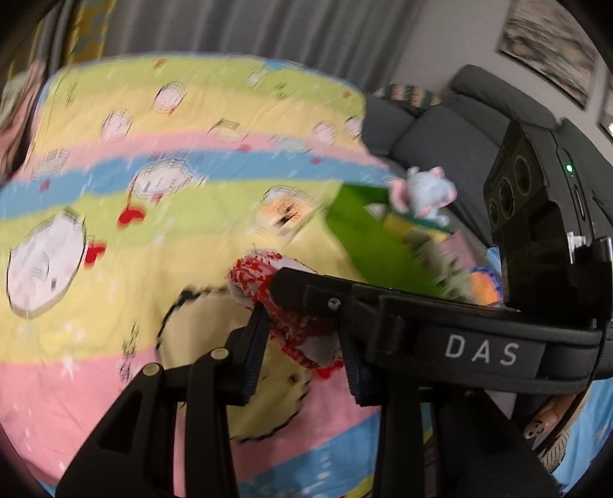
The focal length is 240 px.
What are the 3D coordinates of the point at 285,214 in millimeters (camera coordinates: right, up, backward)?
(-27, 46, -291)

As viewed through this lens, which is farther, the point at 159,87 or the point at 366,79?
the point at 366,79

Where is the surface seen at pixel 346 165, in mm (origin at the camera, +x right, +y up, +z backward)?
(96, 211, -546)

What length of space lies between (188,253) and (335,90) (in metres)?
0.670

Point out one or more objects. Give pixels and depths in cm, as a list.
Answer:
- box (367, 238): 26.7 cm
- plush toy (425, 191): 30.9 cm

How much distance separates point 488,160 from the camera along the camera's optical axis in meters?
0.621

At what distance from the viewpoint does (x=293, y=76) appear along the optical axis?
544 mm

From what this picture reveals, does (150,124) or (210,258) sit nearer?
(210,258)

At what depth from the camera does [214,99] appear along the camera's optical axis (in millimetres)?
456

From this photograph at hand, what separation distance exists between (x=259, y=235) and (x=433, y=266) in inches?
7.90

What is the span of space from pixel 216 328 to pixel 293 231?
0.485ft

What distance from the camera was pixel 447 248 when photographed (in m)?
0.269

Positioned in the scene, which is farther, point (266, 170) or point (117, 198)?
point (266, 170)

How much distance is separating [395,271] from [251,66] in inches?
25.04

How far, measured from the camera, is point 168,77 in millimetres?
366

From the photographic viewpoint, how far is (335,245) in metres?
0.314

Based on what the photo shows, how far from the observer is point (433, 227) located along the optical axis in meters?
0.289

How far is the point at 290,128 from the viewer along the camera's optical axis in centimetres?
58.6
